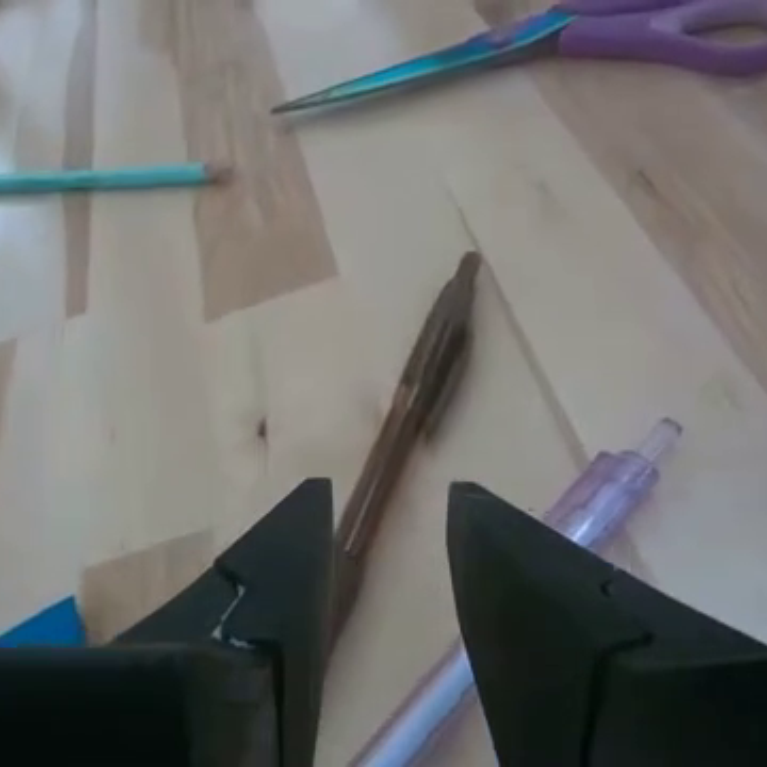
<question>From the viewpoint of someone standing in front of the camera but facing away from the lens, on which side, left or right, does the pale purple pen seen at (610, 488) sit relative to the teal pen seen at (188, 173)?
A: right B: left</question>
<answer>A</answer>
<question>After swapping the positions of the pale purple pen seen at (610, 488) and the teal pen seen at (188, 173) in an editor, which side of the teal pen seen at (188, 173) is the pale purple pen seen at (610, 488) on, left or right?
A: left B: right</question>
<answer>A</answer>
<question>If the gripper always grabs whichever remaining object is closest to the camera, would it grab the pale purple pen seen at (610, 488) later than the teal pen seen at (188, 173)?
A: yes B: no</question>
<answer>B</answer>
<question>Does the dark brown pen seen at (439, 354) fall short of being as close to the camera as the teal pen seen at (188, 173)?
A: no B: yes</question>
<answer>A</answer>
<question>In standard image coordinates, where y grows downward, which of the pale purple pen seen at (610, 488) or the dark brown pen seen at (439, 354) has the larger y value?
A: the pale purple pen B: the dark brown pen</question>
<answer>A</answer>
